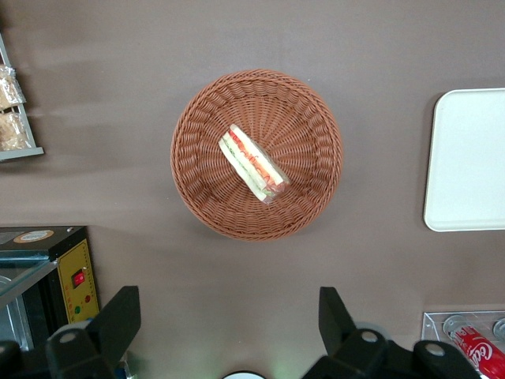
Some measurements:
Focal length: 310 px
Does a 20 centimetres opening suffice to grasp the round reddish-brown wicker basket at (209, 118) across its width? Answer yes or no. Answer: No
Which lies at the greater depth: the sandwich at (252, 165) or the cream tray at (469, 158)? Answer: cream tray
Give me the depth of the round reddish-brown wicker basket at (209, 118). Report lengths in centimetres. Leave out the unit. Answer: 54.8
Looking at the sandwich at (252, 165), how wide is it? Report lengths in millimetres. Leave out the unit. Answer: 55
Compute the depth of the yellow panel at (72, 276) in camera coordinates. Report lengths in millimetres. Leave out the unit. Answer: 560
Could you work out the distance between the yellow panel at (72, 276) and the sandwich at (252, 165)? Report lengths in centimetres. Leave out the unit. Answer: 39.5
